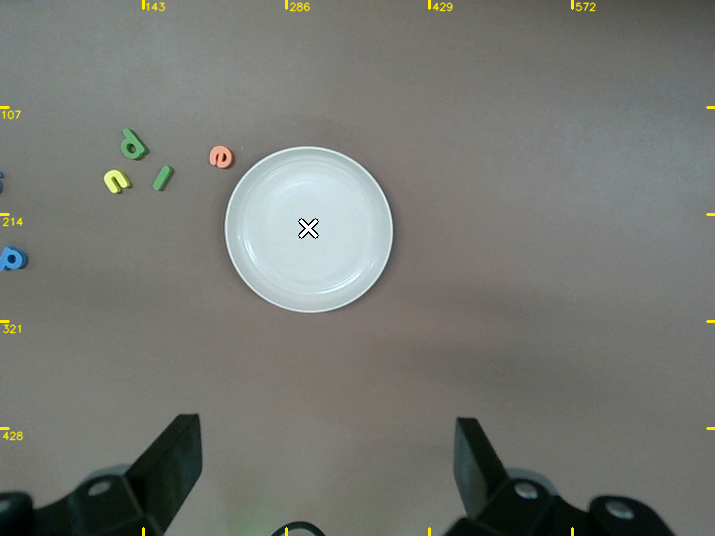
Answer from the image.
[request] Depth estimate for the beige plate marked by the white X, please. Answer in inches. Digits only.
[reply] 20.9
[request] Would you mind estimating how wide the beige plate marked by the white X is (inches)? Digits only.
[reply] 7.9
